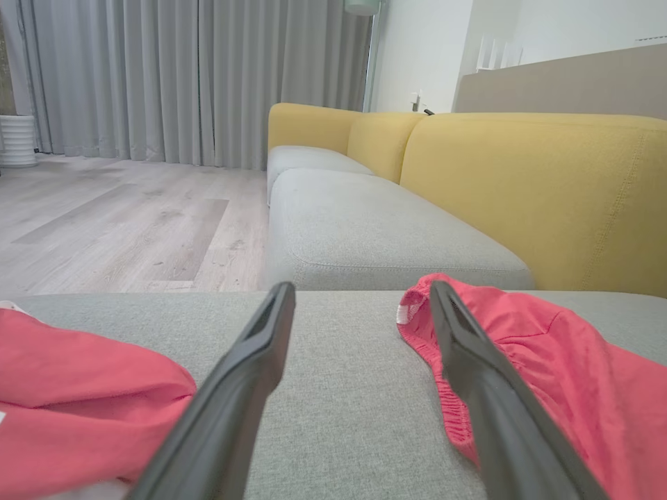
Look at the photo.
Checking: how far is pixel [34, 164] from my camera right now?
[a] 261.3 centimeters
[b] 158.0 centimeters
a
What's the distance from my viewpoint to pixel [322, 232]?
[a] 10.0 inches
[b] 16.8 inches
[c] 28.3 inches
c
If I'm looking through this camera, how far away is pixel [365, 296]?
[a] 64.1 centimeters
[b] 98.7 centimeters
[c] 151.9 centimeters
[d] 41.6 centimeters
d
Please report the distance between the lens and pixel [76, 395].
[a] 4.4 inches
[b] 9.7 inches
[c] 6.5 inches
c
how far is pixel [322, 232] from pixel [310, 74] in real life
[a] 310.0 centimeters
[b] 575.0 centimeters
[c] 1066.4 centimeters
a
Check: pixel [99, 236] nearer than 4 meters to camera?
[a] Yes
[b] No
a
